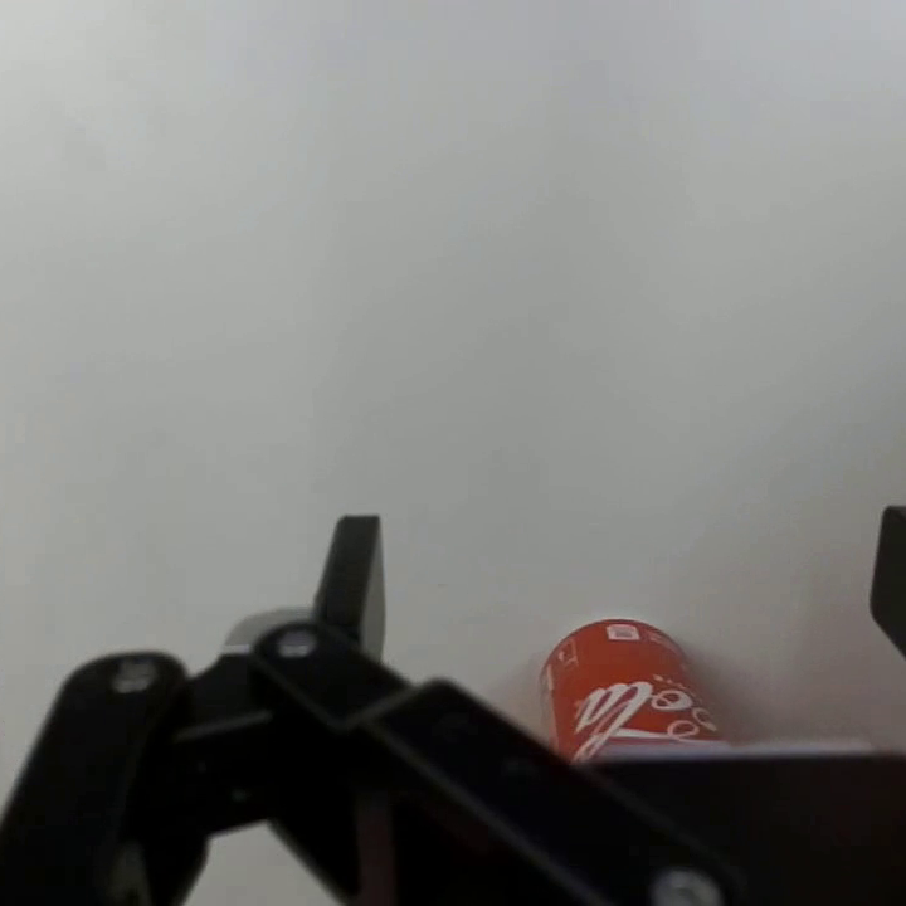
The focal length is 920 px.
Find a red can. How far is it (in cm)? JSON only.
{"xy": [624, 706], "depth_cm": 28.1}
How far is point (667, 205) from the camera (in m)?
0.306
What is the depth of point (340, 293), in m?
0.318
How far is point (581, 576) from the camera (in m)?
0.334
